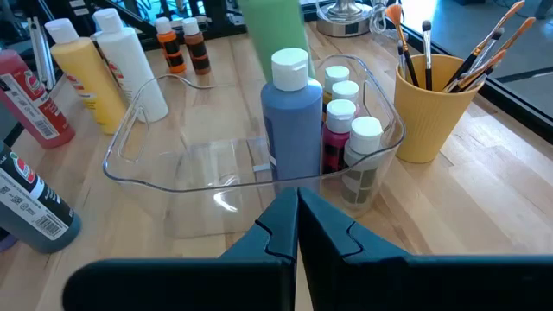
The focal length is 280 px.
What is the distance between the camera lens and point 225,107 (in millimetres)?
462

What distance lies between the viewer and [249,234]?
0.224ft

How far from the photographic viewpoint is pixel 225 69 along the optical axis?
55.6 cm

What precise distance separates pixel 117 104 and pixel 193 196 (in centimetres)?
26.6

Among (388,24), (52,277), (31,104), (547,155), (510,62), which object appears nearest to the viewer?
(52,277)

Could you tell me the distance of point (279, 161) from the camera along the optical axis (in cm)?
24.4

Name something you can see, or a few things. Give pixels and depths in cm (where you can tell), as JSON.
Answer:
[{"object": "taller blue bottle", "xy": [292, 121], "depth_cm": 21.6}, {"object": "yellow-orange cup", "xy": [431, 103], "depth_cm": 26.8}, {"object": "clear tray", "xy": [187, 176]}]

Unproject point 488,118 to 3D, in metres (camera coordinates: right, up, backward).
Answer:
(0.294, 0.048, -0.382)

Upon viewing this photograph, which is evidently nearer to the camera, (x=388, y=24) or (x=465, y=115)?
(x=465, y=115)

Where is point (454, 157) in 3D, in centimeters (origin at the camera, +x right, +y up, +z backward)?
(21.8, -0.5, -33.9)

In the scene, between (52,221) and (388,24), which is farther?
(388,24)

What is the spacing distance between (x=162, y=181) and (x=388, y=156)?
0.879 ft

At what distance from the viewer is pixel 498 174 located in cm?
31.5

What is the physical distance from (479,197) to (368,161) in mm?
163

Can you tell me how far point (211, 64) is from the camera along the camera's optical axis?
1.899 ft

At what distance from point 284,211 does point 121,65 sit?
388 mm

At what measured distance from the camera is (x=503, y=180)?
309 mm

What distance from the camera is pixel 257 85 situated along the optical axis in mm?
498
